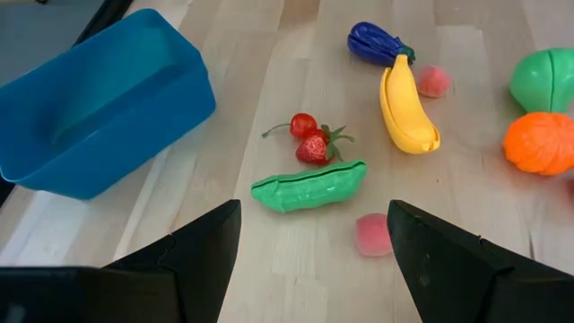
Prompt: If a function returns true when its first argument is farther from the camera, does `check(the blue tupperware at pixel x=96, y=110, the green pea pod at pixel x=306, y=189)` return true? Format: JSON
Response: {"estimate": "yes"}

Prompt: If a divider is placed between the green pea pod and the banana, on which side of it in the image does the banana end up, left or right? Format: JSON
Response: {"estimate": "right"}

Prompt: Would a depth camera at this viewpoint give the blue tupperware a lesser depth reading than the green pea pod? Format: JSON
Response: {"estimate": "no"}

Prompt: A bar sliding in from the left side of the image would reach which one last, the banana or the blue tupperware? Format: JSON
Response: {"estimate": "the banana"}

Prompt: If tape were laid horizontally from the left edge of the picture, which would it reach only using more tape, the blue tupperware or the green pea pod? Format: JSON
Response: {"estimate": "the green pea pod"}

